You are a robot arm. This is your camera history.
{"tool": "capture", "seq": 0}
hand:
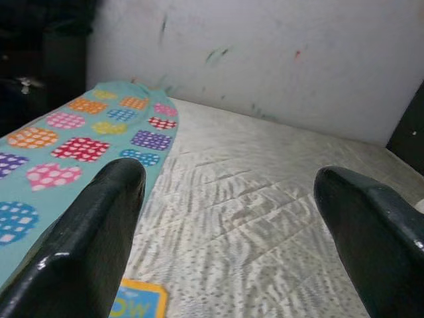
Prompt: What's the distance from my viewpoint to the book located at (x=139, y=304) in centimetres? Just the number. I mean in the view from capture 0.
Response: 44.0

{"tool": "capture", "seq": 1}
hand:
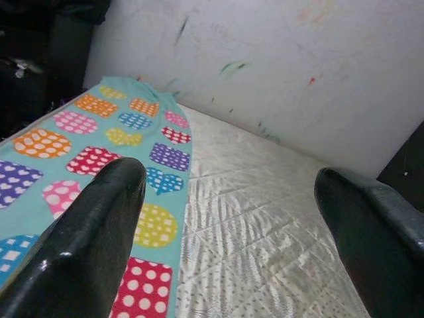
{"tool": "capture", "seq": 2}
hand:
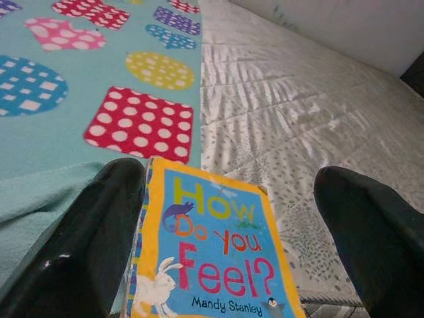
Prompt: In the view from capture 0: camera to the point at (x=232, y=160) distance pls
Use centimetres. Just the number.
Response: 100.3

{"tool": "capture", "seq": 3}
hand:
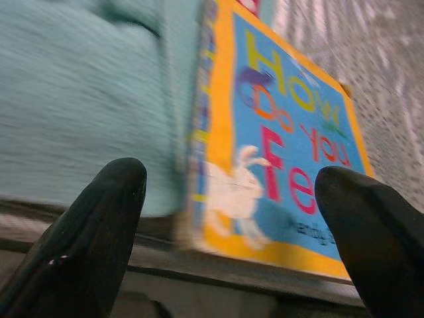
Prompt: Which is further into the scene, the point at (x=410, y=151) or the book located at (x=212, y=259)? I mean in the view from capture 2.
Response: point at (x=410, y=151)

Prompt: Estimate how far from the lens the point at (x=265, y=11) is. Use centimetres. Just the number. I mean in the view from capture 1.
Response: 129.6

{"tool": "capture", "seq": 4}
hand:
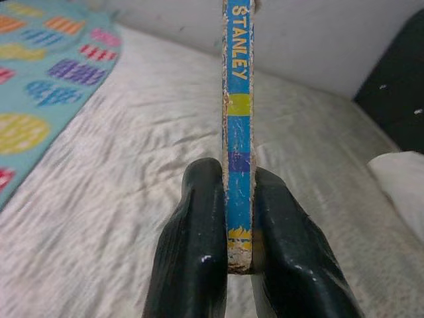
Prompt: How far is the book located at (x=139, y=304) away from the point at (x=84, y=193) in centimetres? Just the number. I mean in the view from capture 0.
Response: 44.3

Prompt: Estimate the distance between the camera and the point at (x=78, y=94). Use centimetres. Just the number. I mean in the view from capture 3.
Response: 9.6

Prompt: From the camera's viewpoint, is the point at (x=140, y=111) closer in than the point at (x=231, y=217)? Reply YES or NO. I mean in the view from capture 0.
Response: NO

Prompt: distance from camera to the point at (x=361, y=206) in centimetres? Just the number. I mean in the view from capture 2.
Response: 7.4

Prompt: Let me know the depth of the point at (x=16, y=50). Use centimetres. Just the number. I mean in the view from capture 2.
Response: 38.9

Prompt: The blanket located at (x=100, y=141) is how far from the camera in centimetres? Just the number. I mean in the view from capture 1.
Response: 80.6

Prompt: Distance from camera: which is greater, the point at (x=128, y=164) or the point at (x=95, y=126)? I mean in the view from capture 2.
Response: point at (x=95, y=126)

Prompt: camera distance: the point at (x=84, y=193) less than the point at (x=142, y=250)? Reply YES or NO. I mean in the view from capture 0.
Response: YES

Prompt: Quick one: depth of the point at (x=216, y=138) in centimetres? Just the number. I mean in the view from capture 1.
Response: 123.8

